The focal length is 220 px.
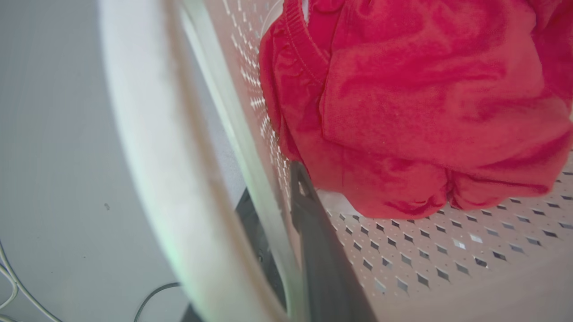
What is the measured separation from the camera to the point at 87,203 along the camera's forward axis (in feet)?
1.238

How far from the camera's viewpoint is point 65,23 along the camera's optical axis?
0.376m

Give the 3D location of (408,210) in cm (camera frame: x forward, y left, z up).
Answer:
(19.9, -11.3, -5.2)

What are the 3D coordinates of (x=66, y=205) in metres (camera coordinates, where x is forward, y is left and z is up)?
(0.378, 0.391, -0.094)

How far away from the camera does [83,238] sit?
1.222 feet

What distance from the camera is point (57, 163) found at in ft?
1.284

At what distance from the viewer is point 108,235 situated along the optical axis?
14.88 inches

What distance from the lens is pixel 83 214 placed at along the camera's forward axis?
0.375 metres

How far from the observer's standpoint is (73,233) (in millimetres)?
373

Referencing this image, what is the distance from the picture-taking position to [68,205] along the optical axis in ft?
1.240

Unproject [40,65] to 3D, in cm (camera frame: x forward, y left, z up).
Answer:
(38.8, 46.1, 16.7)

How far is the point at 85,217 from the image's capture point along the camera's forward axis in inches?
14.74
